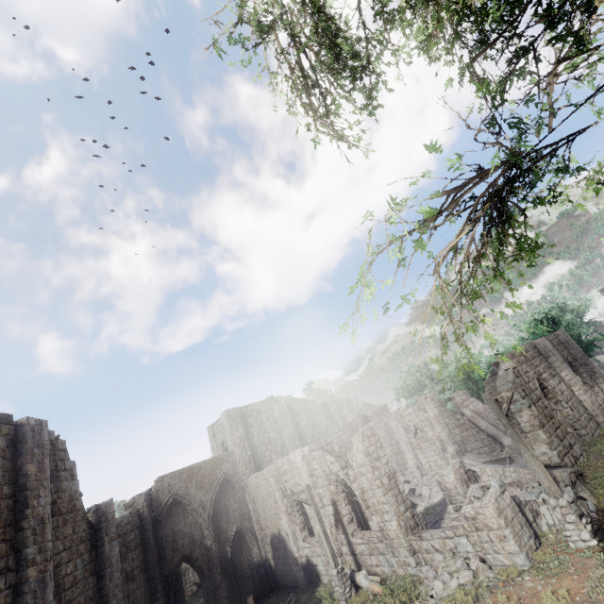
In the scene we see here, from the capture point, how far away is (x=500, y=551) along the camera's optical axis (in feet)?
32.4

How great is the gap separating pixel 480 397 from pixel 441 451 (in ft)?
30.2

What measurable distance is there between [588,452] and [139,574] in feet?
84.5

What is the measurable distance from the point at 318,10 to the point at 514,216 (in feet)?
8.93

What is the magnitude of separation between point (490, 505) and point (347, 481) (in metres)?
7.41

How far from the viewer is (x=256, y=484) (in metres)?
24.0

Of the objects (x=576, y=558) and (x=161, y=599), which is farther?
(x=161, y=599)

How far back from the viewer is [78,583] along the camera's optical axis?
13.5 m

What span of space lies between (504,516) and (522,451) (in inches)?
86.3

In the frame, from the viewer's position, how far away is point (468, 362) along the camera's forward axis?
34094mm

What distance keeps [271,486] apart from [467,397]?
20597 mm

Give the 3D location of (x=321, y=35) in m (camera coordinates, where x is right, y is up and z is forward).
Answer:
(0.21, 2.88, 3.27)

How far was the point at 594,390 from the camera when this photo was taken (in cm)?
2131

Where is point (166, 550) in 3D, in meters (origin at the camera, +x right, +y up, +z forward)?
(-9.00, -16.52, 20.06)

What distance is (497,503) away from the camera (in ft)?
33.6

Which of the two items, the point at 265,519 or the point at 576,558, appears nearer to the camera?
the point at 576,558

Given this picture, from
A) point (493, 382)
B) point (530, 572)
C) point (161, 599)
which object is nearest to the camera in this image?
point (530, 572)

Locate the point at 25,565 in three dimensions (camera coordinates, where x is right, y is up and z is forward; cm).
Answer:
(-1010, -966, 1105)

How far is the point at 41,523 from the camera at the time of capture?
12227 mm

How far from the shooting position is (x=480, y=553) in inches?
420

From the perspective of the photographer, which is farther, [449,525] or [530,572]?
[449,525]

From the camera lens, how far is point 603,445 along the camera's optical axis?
1468 centimetres

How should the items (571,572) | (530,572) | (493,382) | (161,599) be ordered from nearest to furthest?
1. (571,572)
2. (530,572)
3. (161,599)
4. (493,382)
